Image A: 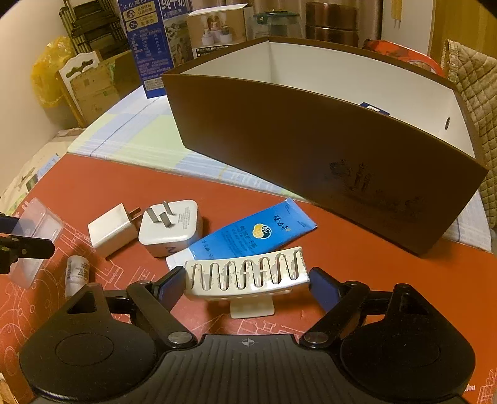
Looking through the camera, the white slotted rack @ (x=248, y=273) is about 13.1 cm away.
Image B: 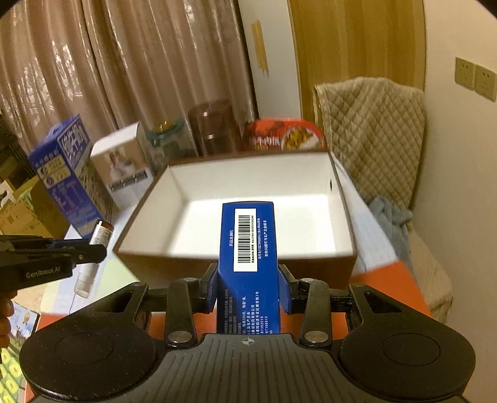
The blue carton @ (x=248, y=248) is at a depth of 13.2 cm.
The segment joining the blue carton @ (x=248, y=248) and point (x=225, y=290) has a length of 2.8 cm.
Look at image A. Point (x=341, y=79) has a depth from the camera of 32.1 cm.
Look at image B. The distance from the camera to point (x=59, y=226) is 95.6 cm.
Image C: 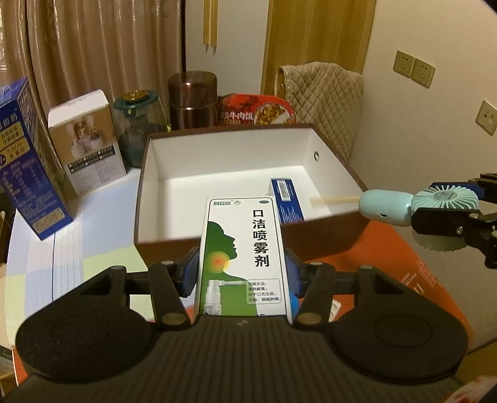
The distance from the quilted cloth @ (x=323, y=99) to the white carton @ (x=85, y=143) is 68.8 cm.
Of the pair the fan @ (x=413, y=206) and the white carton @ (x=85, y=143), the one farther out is the white carton.
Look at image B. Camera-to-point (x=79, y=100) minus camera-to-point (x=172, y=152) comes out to 54.3 cm.
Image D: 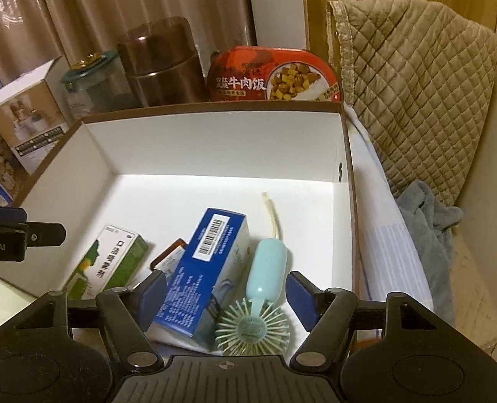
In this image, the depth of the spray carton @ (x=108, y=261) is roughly 28.0 cm.
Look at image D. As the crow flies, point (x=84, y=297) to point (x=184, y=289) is 12.7 cm.
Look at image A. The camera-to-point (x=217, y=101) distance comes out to 21.0 cm.
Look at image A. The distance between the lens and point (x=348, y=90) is 32.8 cm.
